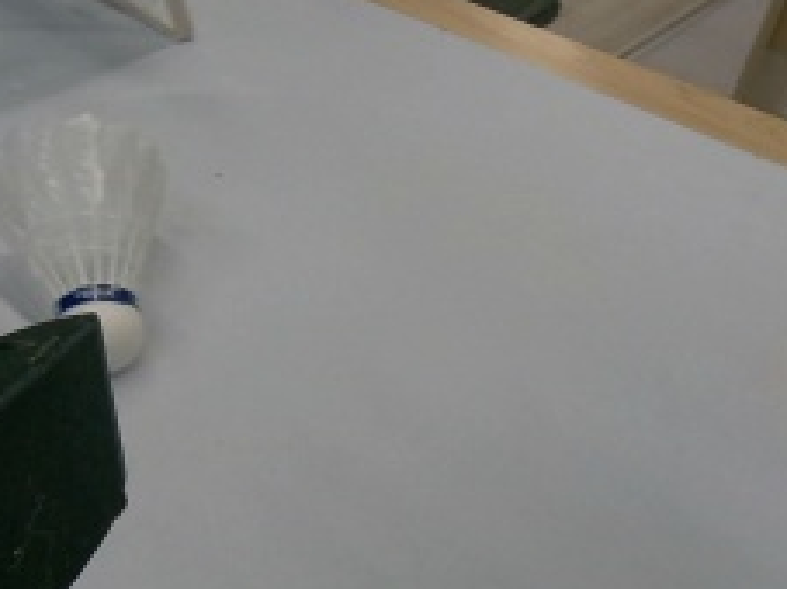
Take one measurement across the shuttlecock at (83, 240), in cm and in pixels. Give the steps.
Physical span ≈ 5.3 cm
Endpoints: (37, 274), (163, 182)
Span in pixels = √((163 − 37)² + (274 − 182)²) = 156 px
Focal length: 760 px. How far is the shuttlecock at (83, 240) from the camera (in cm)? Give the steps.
Depth = focal length × physical span / span in pixels = 760 × 5.3 / 156 = 25.8 cm
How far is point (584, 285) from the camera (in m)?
0.304
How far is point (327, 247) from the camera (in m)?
0.304
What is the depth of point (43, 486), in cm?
7.4
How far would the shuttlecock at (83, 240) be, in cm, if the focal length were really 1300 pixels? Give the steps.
Depth = focal length × physical span / span in pixels = 1300 × 5.3 / 156 = 44.2 cm
